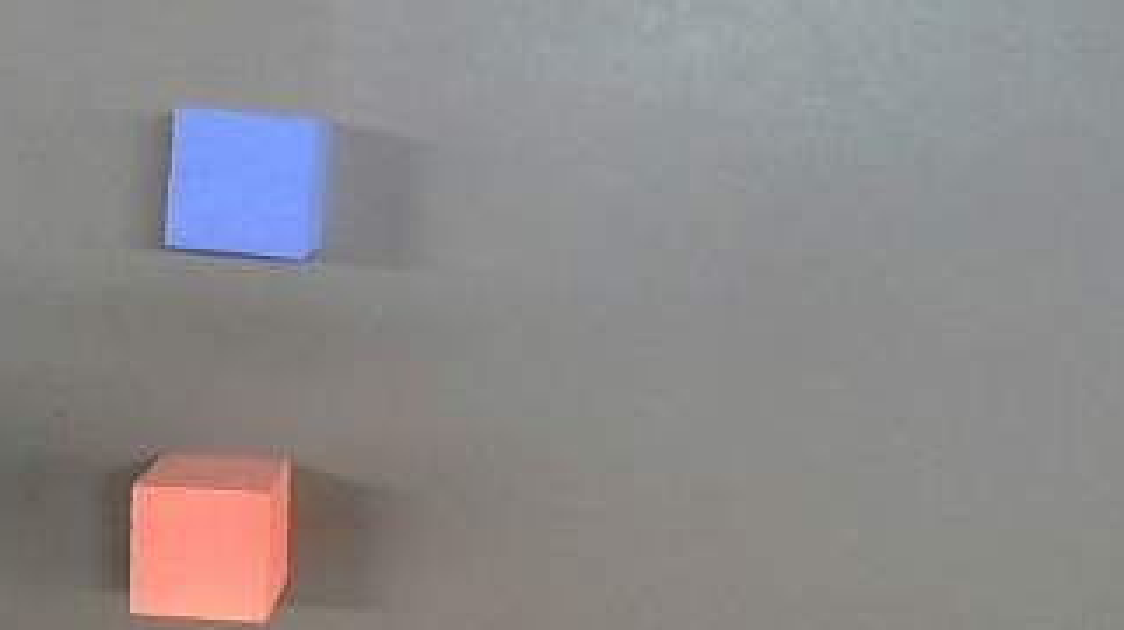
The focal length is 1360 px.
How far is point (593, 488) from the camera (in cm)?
65.3
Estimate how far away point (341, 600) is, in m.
0.665
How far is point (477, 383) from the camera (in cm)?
64.8
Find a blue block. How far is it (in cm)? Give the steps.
Position in the image: (243, 166)
Opposite edges: (168, 177), (322, 189)
Apparent span = √((322 - 168)² + (189 - 177)²) = 154 px
Actual span ≈ 6.5 cm
Depth = focal length × actual span / apparent span = 1360 × 6.5 / 154 = 57.4 cm
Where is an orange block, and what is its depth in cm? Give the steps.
Position in the image: (204, 512)
Opposite edges: (204, 616), (213, 455)
Apparent span = √((213 - 204)² + (616 - 455)²) = 161 px
Actual span ≈ 7.4 cm
Depth = focal length × actual span / apparent span = 1360 × 7.4 / 161 = 62.5 cm
